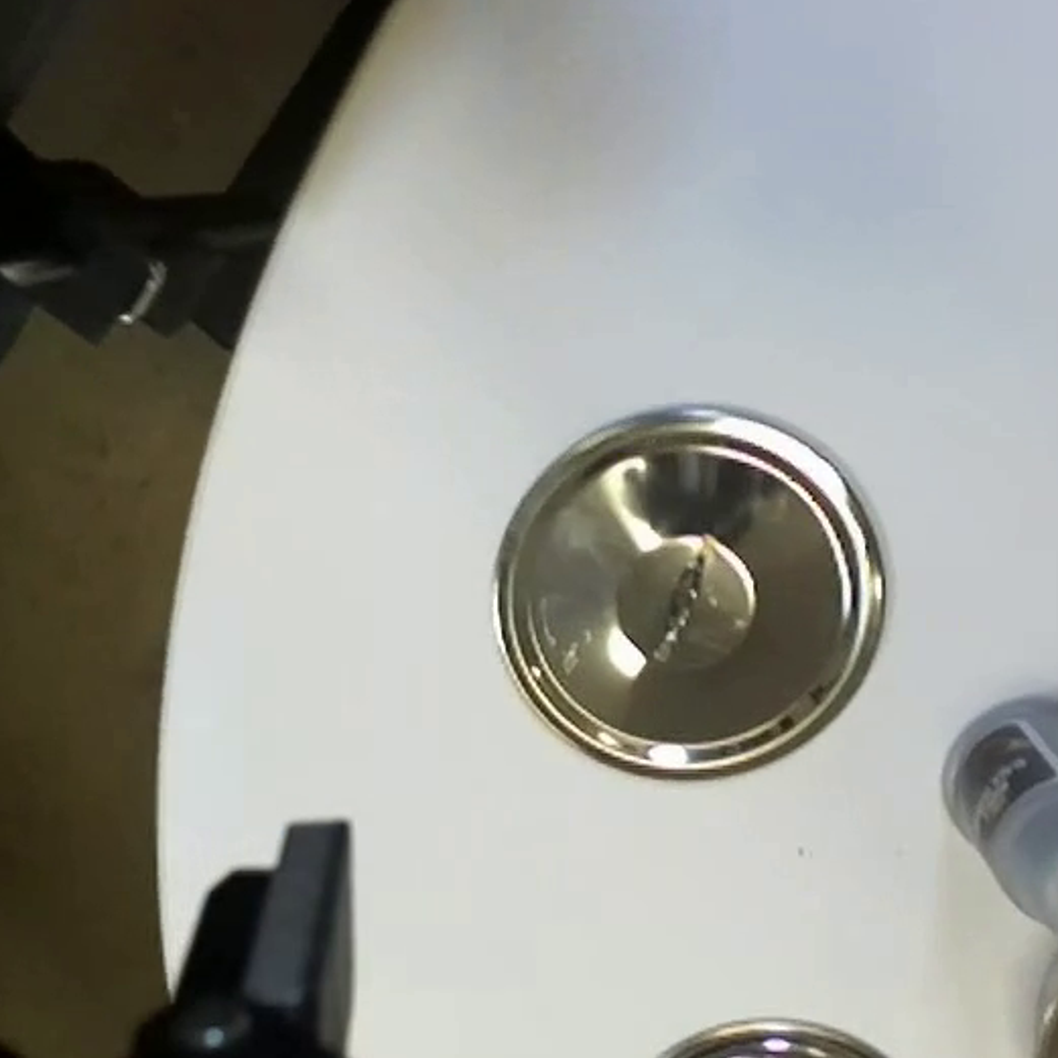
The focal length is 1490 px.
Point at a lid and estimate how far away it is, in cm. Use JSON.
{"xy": [691, 587], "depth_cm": 38.7}
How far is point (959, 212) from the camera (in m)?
0.348
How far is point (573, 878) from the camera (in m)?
0.421
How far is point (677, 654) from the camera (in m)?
0.393
